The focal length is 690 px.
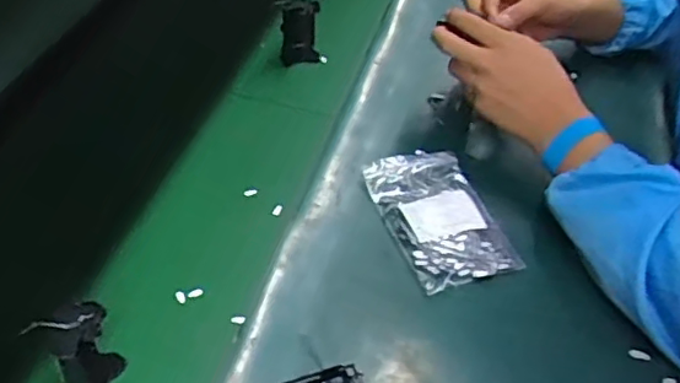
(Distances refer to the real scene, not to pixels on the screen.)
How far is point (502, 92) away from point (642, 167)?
143 mm

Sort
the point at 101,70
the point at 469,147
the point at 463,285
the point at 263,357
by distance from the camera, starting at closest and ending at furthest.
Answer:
the point at 263,357, the point at 463,285, the point at 469,147, the point at 101,70

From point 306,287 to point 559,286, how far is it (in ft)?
0.698

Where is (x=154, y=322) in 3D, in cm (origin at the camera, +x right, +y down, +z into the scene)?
(-14.6, 10.2, 54.3)

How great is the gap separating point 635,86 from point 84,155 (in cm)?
65.9

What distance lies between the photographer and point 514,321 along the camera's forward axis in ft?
1.862

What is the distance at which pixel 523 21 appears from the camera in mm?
718

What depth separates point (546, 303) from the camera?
576 millimetres

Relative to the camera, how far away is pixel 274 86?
0.750 meters

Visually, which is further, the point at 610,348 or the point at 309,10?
the point at 309,10

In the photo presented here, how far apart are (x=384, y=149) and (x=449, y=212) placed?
0.124 metres

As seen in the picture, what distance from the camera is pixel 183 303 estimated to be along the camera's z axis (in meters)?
0.555

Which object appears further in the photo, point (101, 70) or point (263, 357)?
point (101, 70)

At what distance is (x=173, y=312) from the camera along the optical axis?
55.1 centimetres

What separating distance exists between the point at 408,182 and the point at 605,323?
21.0cm

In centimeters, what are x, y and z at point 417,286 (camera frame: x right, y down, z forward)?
(6.5, 7.9, 57.8)

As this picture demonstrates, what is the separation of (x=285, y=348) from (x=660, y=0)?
0.580 meters

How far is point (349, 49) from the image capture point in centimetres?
82.8

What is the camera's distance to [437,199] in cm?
62.8

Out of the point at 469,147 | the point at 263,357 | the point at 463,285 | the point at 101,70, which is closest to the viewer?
the point at 263,357

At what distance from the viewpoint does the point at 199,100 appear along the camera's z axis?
865 mm

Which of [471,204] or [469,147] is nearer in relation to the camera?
[471,204]

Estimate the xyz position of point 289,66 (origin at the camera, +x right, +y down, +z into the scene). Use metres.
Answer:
(-0.058, -0.141, 0.783)
